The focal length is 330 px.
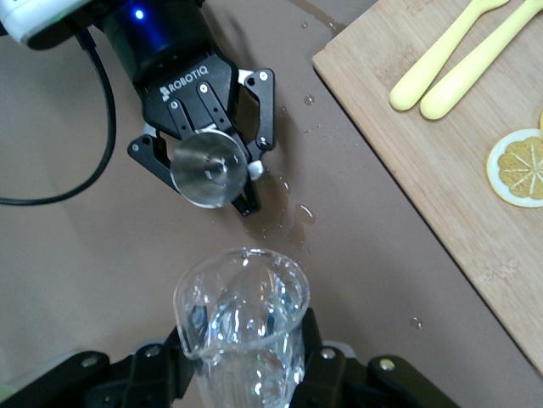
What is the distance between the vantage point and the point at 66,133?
409 mm

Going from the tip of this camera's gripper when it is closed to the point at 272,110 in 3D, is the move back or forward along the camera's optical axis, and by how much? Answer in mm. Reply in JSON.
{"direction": "forward", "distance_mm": 53}

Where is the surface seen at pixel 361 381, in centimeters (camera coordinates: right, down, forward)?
(2.9, 5.8, 10.8)

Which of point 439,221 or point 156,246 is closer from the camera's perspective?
point 439,221

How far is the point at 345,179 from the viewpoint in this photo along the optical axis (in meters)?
0.304

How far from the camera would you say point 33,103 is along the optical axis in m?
0.425

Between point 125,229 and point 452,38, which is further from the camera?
point 125,229

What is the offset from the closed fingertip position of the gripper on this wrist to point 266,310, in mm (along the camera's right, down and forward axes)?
(7, -7, 1)

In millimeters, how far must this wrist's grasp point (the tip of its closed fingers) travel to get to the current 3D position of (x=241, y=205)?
100

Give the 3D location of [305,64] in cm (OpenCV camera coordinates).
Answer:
(3.0, -13.5, 31.3)

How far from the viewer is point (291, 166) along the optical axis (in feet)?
1.050

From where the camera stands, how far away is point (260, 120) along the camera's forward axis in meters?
0.218

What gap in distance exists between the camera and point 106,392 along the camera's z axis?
0.103 metres

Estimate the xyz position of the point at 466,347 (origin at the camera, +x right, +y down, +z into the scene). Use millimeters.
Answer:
(164, 120, 276)

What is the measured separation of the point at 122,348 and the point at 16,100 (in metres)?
0.353

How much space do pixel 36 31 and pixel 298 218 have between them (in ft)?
0.772

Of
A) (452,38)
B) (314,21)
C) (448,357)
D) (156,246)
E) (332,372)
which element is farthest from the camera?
(156,246)

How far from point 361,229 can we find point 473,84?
147 mm

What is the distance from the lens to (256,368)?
0.129 metres

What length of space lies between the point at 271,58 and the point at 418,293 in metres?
0.260

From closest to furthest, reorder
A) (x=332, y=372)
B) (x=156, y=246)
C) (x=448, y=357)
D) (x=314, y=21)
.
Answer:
1. (x=332, y=372)
2. (x=448, y=357)
3. (x=314, y=21)
4. (x=156, y=246)

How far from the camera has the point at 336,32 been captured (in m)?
0.302

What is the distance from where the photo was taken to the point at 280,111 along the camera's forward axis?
322mm

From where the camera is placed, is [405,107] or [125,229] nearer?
[405,107]

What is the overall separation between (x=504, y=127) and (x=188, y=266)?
0.317 m

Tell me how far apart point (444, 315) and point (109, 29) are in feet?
1.092

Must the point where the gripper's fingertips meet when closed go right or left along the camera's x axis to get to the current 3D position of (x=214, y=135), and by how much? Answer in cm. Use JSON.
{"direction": "left", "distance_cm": 2.4}
